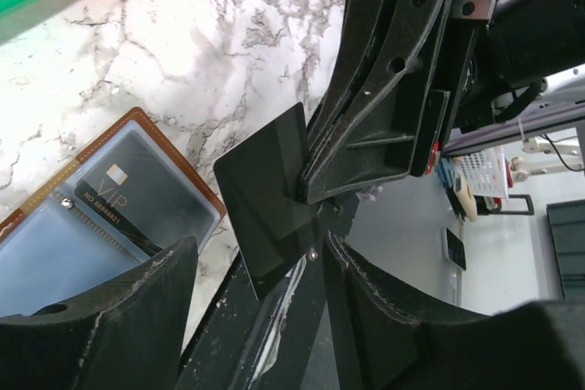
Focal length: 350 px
Would the grey credit card near <132, 188> have to move leftward in the picture to reach its centre?
=> No.
Moving the grey credit card near <132, 188> away from the photo's centre by pulling: which side is the puller on, right or left?
=> Left.
